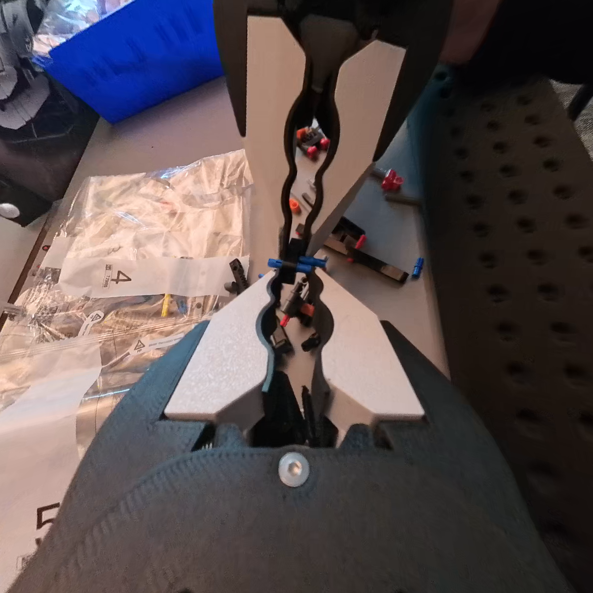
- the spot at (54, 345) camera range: 17.4 centimetres.
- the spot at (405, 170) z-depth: 21.6 centimetres.
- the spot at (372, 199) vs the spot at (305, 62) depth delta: 11.4 centimetres.
